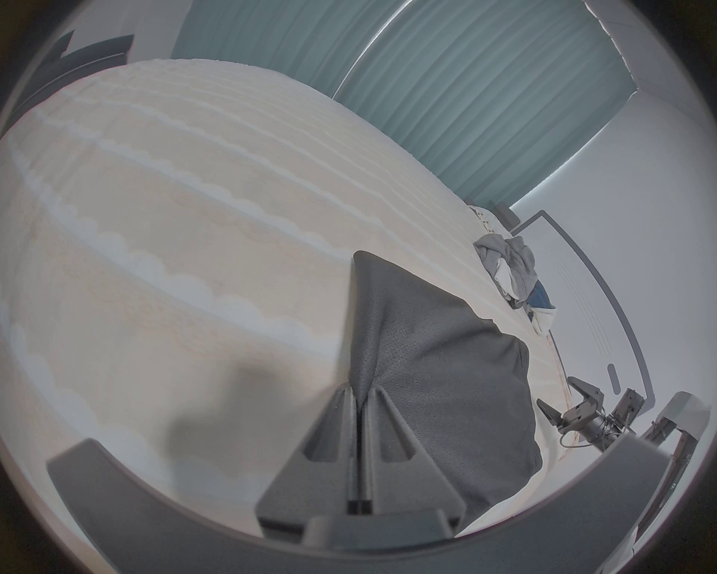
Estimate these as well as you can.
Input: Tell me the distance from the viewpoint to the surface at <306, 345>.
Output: I'd say 4 inches.
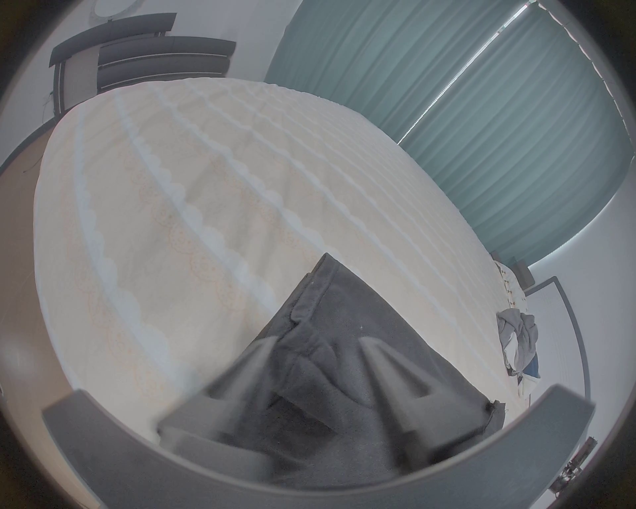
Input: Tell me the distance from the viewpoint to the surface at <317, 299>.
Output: I'd say 5 inches.
